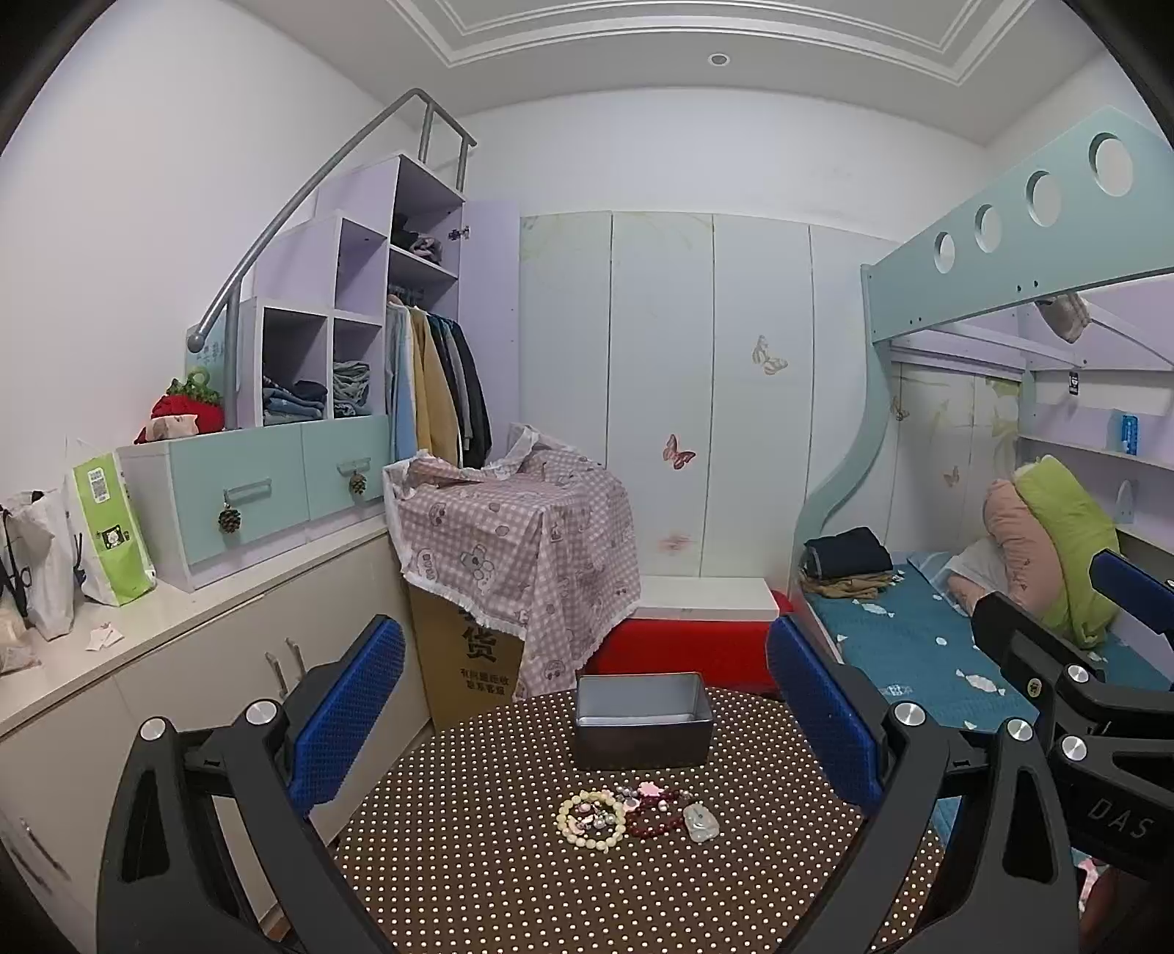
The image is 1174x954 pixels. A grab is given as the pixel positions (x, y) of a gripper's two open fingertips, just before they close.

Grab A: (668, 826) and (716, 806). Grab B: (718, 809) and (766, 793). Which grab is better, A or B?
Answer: A

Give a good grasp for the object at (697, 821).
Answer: [[671, 829], [727, 816]]

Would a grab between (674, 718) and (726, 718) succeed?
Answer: Yes

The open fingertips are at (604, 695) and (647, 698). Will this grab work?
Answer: No

